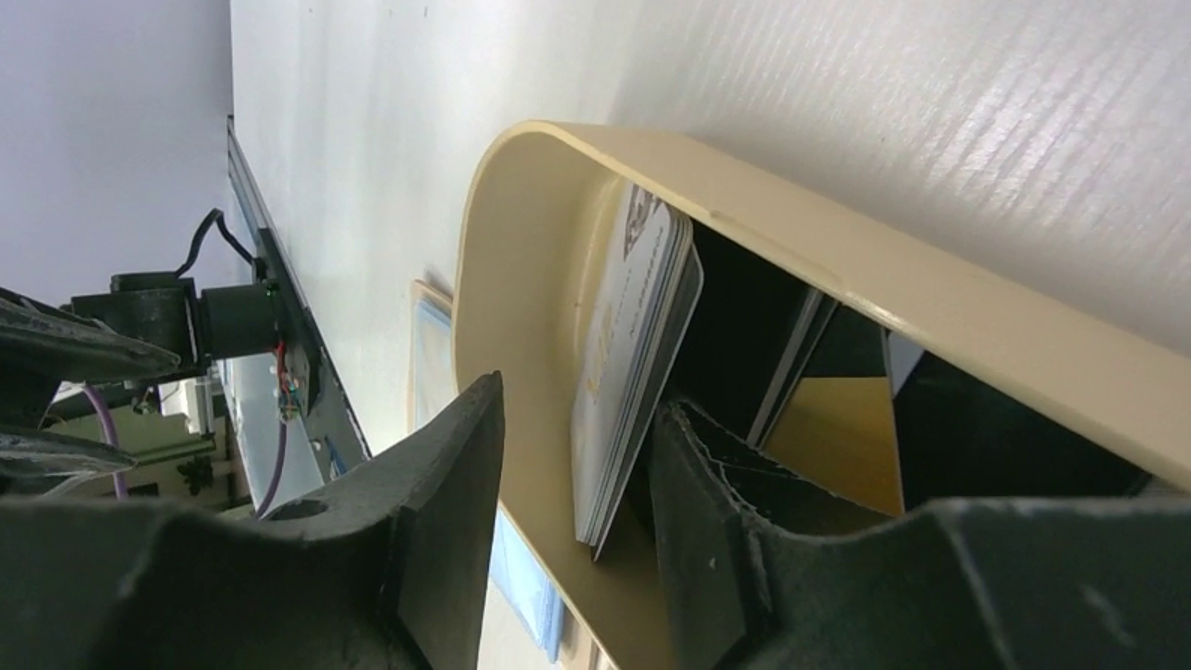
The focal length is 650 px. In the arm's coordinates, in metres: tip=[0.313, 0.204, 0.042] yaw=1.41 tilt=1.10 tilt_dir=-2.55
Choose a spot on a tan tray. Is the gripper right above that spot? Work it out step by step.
Tan tray: at (1104, 381)
Going straight down, the gripper lands at: (603, 378)
Error right in the picture ~ 0.096 m
Error up in the picture ~ 0.023 m
Picture right, in the arm's axes = (cos(yaw), sin(yaw)) = (cos(1.41), sin(1.41)) = (0.160, 0.987)
Picture up, in the arm's axes = (-sin(yaw), cos(yaw)) = (-0.987, 0.160)
Move = error right * picture right + error up * picture up = 0.096 * (0.160, 0.987) + 0.023 * (-0.987, 0.160) = (-0.007, 0.098) m
Target = tip + move = (0.313, 0.204) + (-0.007, 0.098) = (0.306, 0.302) m
Distance to move = sqrt((-0.007)**2 + 0.098**2) = 0.098 m
Lined up (within 0.02 m)? 0.098 >= 0.02, so no
